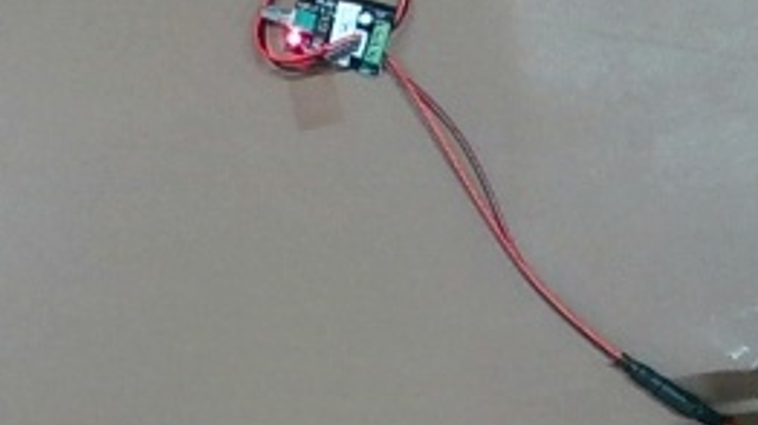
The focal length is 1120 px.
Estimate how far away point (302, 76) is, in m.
0.569
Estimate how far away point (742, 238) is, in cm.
55.0
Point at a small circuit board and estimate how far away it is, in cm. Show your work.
Location: (331, 15)
Edge pixels: (292, 16), (387, 43)
Apparent size = √((387 − 292)² + (43 − 16)²) = 99 px
Actual size ≈ 4.9 cm
Distance from the camera = focal length × actual size / apparent size = 1120 × 4.9 / 99 = 55.4 cm
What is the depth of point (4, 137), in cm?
58.8
